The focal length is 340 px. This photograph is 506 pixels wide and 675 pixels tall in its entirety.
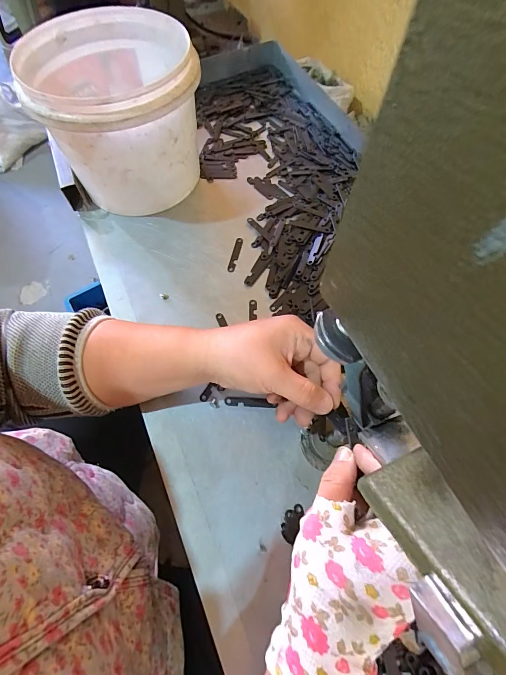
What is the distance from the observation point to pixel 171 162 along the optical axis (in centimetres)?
39.8

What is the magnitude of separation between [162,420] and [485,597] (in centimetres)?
27.4

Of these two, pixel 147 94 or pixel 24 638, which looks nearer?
pixel 24 638

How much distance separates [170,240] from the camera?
1.401 feet

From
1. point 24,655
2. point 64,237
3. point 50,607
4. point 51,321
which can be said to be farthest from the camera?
point 64,237

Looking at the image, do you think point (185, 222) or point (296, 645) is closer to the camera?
point (296, 645)

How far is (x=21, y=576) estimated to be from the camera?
7.93 inches

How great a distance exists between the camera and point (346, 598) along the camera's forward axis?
19.0cm

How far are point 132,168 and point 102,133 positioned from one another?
5.3cm

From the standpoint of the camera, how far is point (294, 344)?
276 mm

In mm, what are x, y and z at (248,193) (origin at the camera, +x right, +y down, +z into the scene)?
(-7, -201, 462)

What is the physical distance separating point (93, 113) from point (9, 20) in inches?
99.33

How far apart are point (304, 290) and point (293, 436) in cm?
16.2

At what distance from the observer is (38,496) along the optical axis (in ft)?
0.820

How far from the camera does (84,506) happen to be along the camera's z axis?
0.295m

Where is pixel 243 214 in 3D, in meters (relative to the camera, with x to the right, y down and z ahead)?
(-0.013, -0.166, 0.445)

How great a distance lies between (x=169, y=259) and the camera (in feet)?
1.367

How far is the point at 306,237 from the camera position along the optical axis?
41.9cm

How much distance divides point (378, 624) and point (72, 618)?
0.588 ft

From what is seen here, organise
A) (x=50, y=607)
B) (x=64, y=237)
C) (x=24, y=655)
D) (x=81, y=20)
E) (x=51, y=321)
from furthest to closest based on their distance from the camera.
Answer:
(x=64, y=237) > (x=81, y=20) > (x=51, y=321) > (x=50, y=607) > (x=24, y=655)

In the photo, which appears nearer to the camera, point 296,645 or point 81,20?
point 296,645

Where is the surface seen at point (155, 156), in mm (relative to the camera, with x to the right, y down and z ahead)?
(-112, -207, 374)

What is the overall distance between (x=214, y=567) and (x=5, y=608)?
0.149 m
